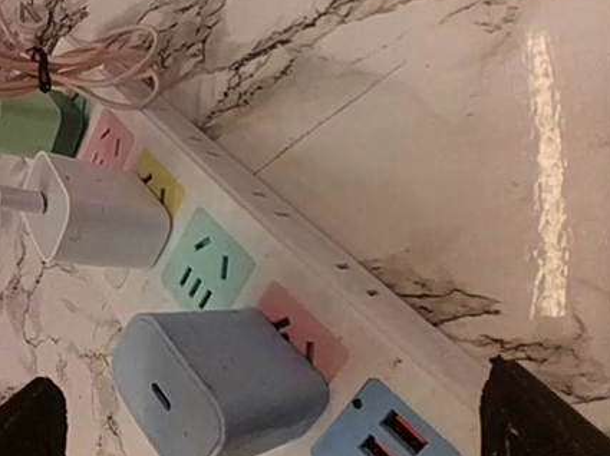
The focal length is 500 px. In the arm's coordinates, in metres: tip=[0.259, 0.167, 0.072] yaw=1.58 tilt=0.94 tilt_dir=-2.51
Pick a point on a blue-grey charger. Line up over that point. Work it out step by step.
Blue-grey charger: pixel (224, 385)
Where the gripper would land: (355, 380)
Gap right in the image ≈ -0.016 m
Gap up in the image ≈ 0.003 m
Image right, in the arm's axes = (cos(yaw), sin(yaw)) = (cos(1.58), sin(1.58)) = (-0.009, 1.000)
Image up, in the arm's axes = (-sin(yaw), cos(yaw)) = (-1.000, -0.009)
Move = gap right × image right + gap up × image up = -0.016 × (-0.009, 1.000) + 0.003 × (-1.000, -0.009) = (-0.003, -0.016) m
Goal = tip + move = (0.259, 0.167) + (-0.003, -0.016) = (0.256, 0.151) m
Distance to move = √((-0.003)² + (-0.016)²) = 0.016 m
Lined up to begin with (within 0.02 m)? 0.016 < 0.02, so yes
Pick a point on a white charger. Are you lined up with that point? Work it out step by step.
White charger: pixel (104, 212)
Where the gripper would land: (355, 380)
Gap right in the image ≈ -0.075 m
Gap up in the image ≈ 0.051 m
Image right, in the arm's axes = (cos(yaw), sin(yaw)) = (cos(1.58), sin(1.58)) = (-0.009, 1.000)
Image up, in the arm's axes = (-sin(yaw), cos(yaw)) = (-1.000, -0.009)
Move = gap right × image right + gap up × image up = -0.075 × (-0.009, 1.000) + 0.051 × (-1.000, -0.009) = (-0.050, -0.075) m
Goal = tip + move = (0.259, 0.167) + (-0.050, -0.075) = (0.209, 0.092) m
Distance to move = √((-0.050)² + (-0.075)²) = 0.090 m
Lined up (within 0.02 m)? 0.090 ≥ 0.02, so no
